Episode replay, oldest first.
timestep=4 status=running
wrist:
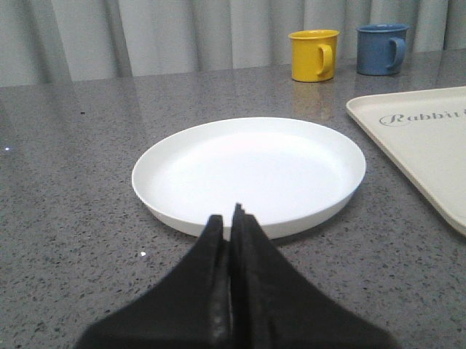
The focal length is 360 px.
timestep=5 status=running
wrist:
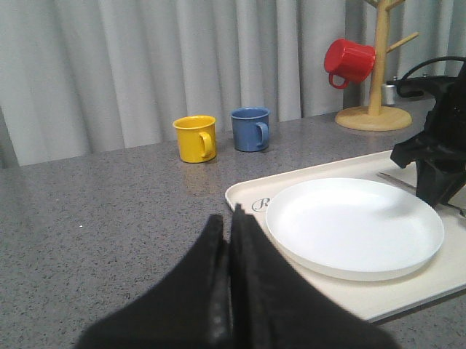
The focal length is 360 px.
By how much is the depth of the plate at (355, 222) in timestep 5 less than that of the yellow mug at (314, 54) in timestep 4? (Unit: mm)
121
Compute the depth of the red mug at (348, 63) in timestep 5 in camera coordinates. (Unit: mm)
673
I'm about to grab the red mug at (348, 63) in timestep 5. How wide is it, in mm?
97
